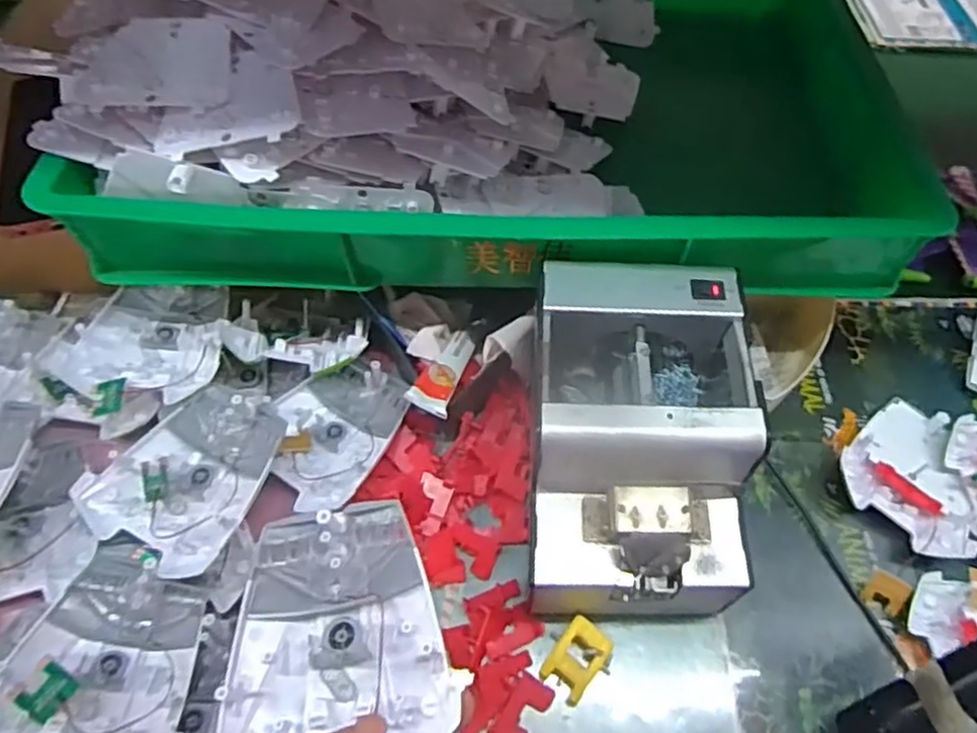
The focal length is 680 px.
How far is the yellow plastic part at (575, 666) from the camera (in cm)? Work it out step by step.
Endpoints: (591, 621), (542, 681)
Actual span ≈ 4.7 cm
Span in the image = √((591 − 542)² + (681 − 621)²) = 77 px
Depth = focal length × actual span ÷ span in the image = 680 × 4.7 ÷ 77 = 41.5 cm
